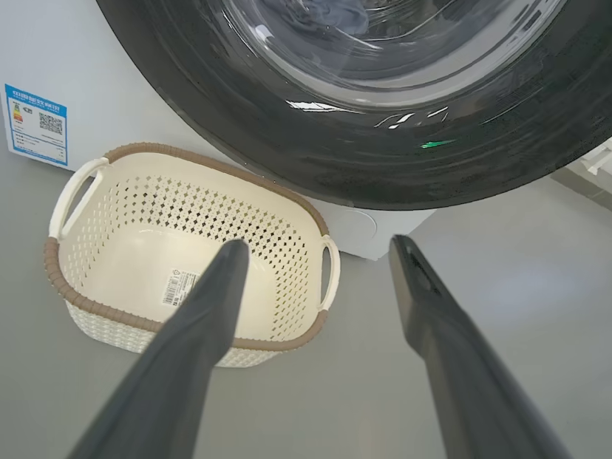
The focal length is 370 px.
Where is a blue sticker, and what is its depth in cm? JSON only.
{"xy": [36, 114], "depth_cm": 42.3}
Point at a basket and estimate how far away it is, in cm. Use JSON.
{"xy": [171, 202], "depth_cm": 50.6}
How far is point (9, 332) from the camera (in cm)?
37.3
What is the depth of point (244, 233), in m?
0.550
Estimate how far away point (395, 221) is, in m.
0.591
